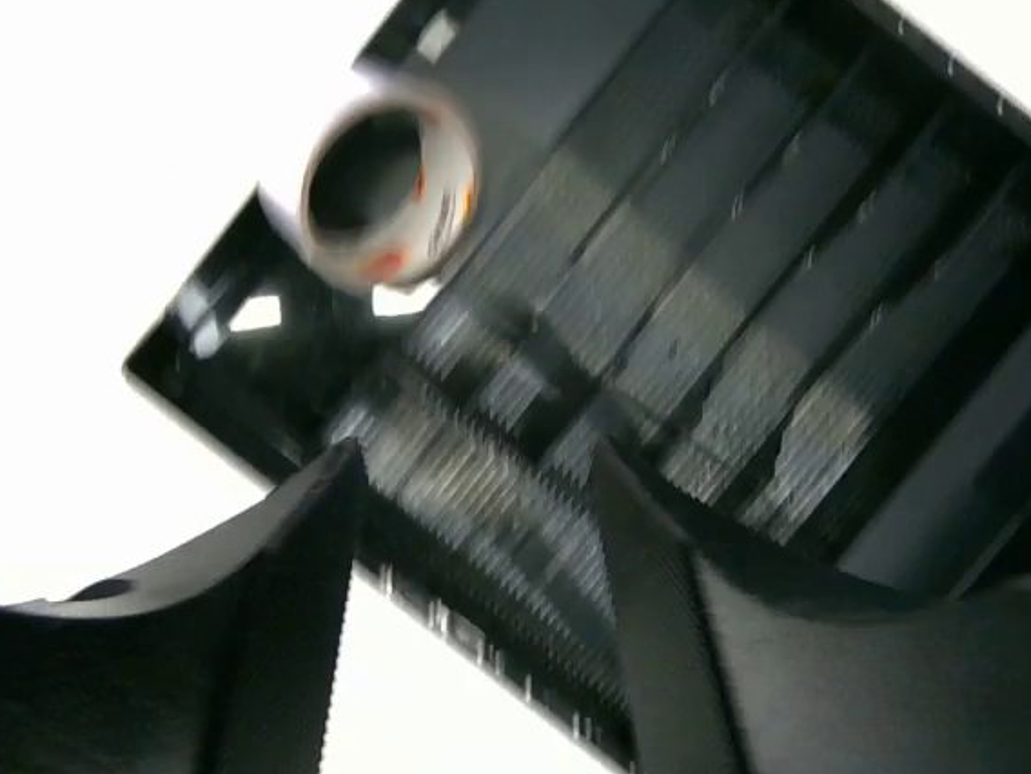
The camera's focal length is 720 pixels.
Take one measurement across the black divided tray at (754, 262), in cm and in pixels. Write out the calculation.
Physical size ~ 32.3 cm
Opposite edges: (443, 630), (917, 33)
Apparent size = sqrt((917 - 443)**2 + (630 - 33)**2) = 762 px
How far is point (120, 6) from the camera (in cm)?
34.8
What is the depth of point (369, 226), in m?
0.348
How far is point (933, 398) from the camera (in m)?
0.344
